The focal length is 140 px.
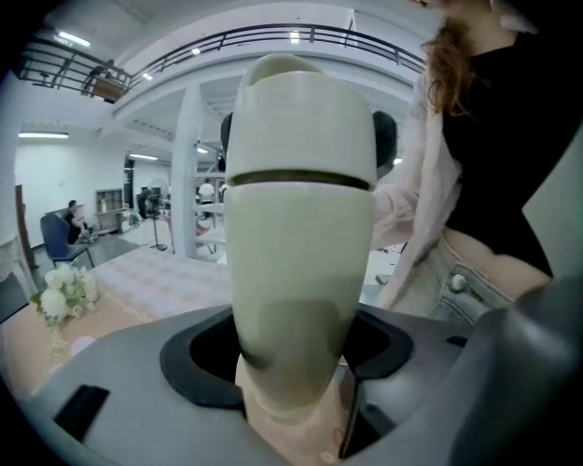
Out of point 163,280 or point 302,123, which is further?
point 163,280

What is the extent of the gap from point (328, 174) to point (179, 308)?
340 mm

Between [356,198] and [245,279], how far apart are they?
6.0cm

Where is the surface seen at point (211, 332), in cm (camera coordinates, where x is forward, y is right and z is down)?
(6.0, -4.3, 5.4)

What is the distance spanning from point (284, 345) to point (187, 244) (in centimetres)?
193.7

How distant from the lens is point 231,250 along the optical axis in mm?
64

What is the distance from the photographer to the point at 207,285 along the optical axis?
1.002 ft

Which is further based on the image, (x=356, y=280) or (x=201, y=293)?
(x=201, y=293)

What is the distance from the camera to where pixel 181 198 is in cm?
132.4

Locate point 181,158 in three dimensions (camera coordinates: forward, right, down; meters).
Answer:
(1.217, -1.219, -0.827)

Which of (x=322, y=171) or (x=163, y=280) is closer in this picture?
(x=322, y=171)

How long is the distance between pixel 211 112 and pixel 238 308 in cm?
315.3

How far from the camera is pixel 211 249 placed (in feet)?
7.372

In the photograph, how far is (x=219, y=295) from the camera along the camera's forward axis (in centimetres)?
28.0

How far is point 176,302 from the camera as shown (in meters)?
0.230

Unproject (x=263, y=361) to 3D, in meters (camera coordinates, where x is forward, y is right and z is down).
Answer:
(0.067, -0.017, 0.079)

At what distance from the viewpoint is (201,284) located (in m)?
0.303

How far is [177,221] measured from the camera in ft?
4.560

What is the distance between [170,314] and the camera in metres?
0.196
